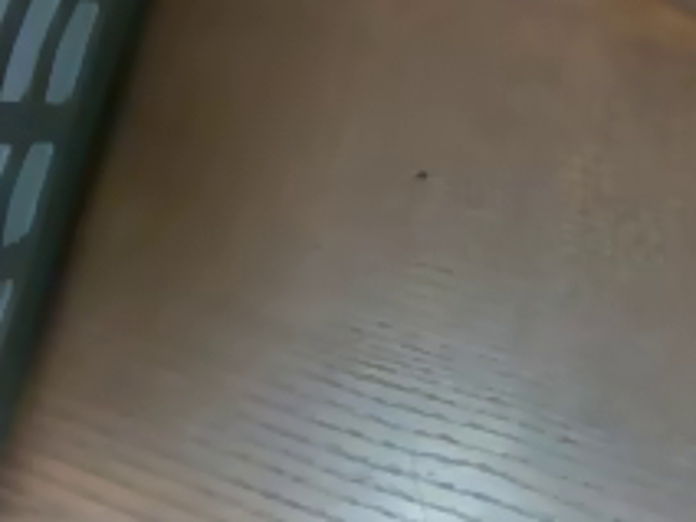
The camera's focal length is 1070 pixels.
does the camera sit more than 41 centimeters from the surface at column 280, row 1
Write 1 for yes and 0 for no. 0
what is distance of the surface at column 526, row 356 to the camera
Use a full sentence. In this image, the depth of the surface at column 526, row 356 is roughly 30.3 centimeters.
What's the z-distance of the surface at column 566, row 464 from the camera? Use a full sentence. The surface at column 566, row 464 lies at roughly 30.2 centimeters from the camera.
